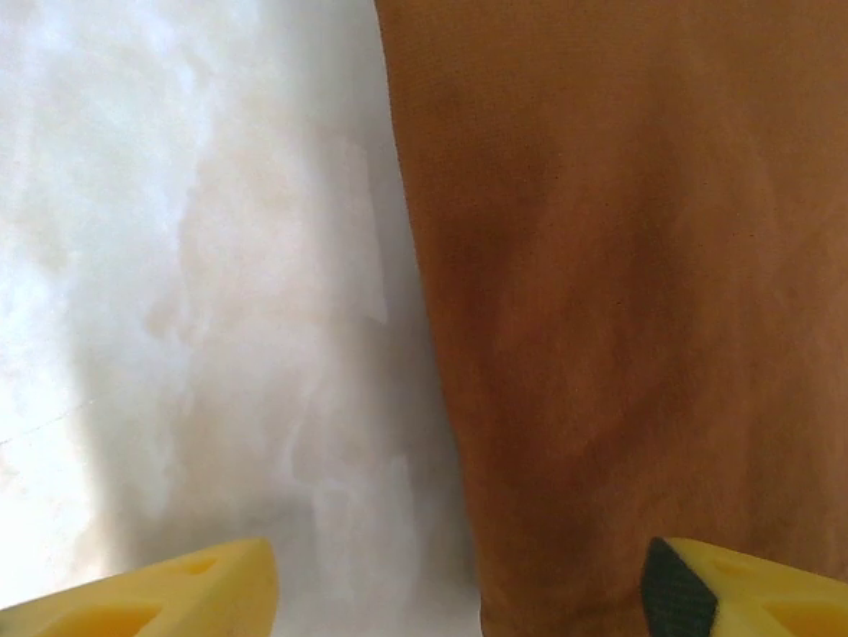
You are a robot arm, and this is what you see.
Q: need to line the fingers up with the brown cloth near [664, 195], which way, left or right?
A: The answer is right.
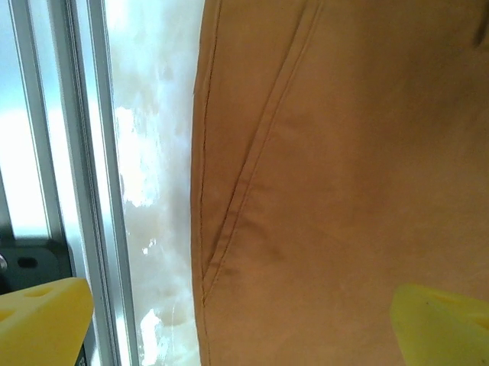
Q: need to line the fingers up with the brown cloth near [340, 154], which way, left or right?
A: The answer is right.
